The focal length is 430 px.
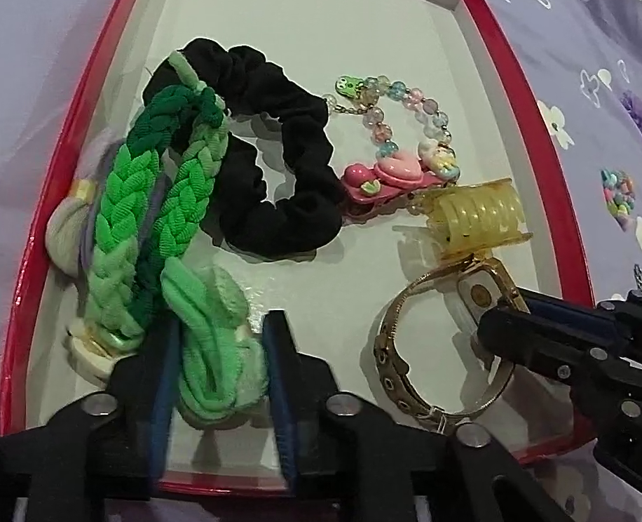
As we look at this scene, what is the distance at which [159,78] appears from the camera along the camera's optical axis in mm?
134

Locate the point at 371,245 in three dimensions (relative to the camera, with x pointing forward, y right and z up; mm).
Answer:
(162, 19, 6)

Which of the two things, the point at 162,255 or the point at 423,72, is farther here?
the point at 423,72

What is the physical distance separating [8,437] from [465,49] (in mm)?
299

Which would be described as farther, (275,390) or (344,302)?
(344,302)

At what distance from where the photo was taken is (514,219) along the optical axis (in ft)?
0.514

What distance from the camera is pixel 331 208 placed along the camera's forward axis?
14.2 cm

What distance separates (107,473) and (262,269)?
0.088 m

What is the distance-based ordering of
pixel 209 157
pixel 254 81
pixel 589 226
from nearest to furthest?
pixel 209 157, pixel 254 81, pixel 589 226

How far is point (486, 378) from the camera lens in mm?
162

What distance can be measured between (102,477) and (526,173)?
0.222 m

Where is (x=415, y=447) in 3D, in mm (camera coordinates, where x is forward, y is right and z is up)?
(80, 20, -37)

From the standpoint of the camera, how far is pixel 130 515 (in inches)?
3.65

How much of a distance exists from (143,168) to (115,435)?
0.072 meters

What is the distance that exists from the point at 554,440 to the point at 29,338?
201 millimetres

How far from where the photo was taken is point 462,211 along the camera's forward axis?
0.151 meters

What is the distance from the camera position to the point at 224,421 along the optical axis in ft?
0.390

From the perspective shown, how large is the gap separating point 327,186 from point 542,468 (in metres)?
0.143

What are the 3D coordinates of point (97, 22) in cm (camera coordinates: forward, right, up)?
(14.2, -8.9, 10.0)

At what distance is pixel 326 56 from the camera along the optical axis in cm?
19.5

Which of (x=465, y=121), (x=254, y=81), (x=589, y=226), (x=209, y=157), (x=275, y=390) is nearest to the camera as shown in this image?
(x=275, y=390)

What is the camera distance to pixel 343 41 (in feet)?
0.669

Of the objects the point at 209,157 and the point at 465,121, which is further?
the point at 465,121
